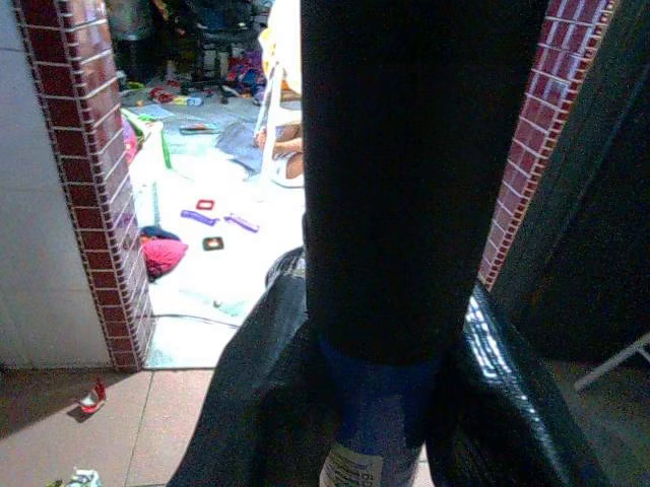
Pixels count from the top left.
What's the z-distance of the surface at (152, 145) from the camera, in inches?
50.1 inches
Which is closer: the small white label at pixel (349, 469), the surface at (527, 129)?
The small white label at pixel (349, 469)
How far is the surface at (95, 340) located from the small white label at pixel (349, 469), in inches?
41.8 inches
Would you say the surface at (369, 439) sits under 1 inch away from the camera?
No
checking depth order, the surface at (95, 340) or the surface at (206, 285) nearer the camera?
The surface at (95, 340)
How far do you reckon the surface at (152, 145) is from the surface at (527, 129), in inches?
41.1 inches
At what distance from the camera does the surface at (30, 111) appear, in inches?
27.0 inches
